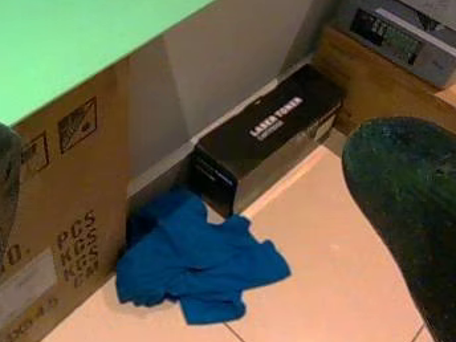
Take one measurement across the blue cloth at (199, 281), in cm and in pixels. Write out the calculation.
Real size ≈ 16.6 cm
Opposite edges: (186, 321), (219, 222)
Size in the image = √((219 − 186)² + (321 − 222)²) = 104 px
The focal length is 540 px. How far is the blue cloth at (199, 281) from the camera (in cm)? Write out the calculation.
Depth = focal length × real size ÷ size in the image = 540 × 16.6 ÷ 104 = 86.2 cm
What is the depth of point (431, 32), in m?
0.859
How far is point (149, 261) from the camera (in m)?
0.807
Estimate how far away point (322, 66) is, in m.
1.004
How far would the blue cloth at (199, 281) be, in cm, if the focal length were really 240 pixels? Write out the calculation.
Depth = focal length × real size ÷ size in the image = 240 × 16.6 ÷ 104 = 38.3 cm
